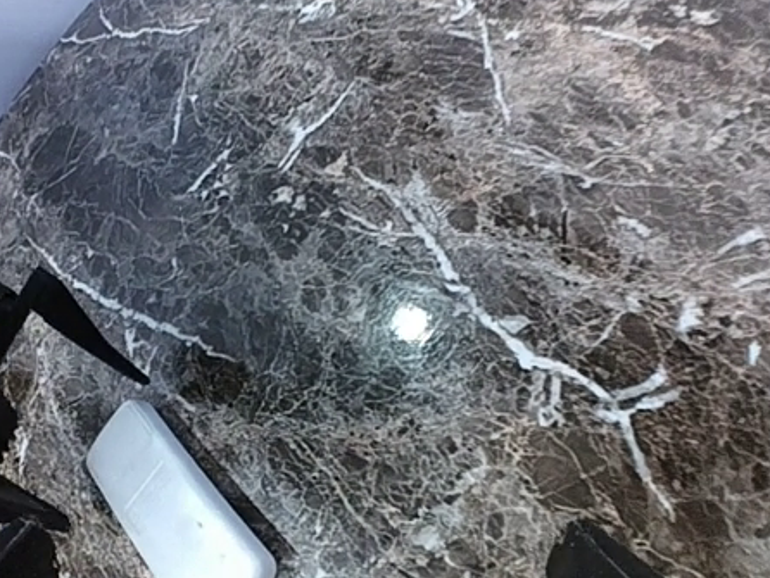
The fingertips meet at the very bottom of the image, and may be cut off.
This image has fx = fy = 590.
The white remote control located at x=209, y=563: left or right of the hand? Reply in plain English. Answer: Compared with the jaws, the white remote control located at x=209, y=563 is off to the left.
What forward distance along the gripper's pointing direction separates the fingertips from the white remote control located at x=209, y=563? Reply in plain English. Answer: Looking down the gripper's axis, the fingertips are behind the white remote control located at x=209, y=563 by 0.10 metres.
